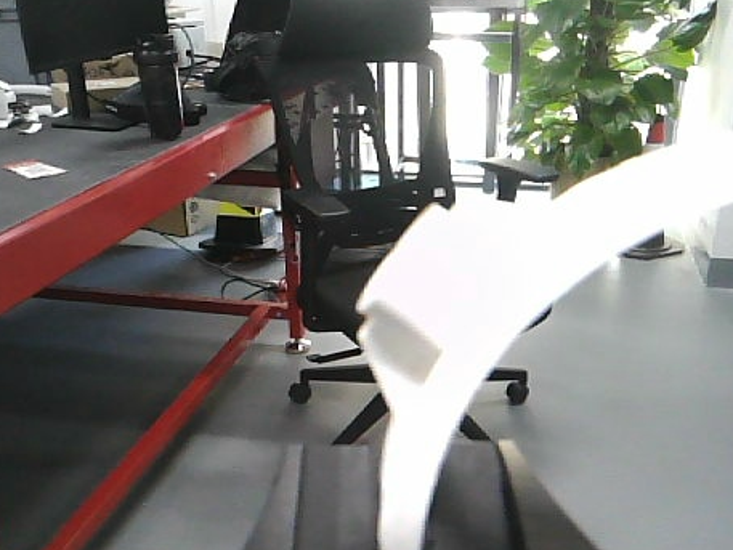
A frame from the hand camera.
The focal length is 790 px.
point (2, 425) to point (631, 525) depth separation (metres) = 0.45
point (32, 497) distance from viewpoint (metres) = 1.84
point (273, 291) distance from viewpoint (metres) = 2.75
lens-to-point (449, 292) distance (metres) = 0.09
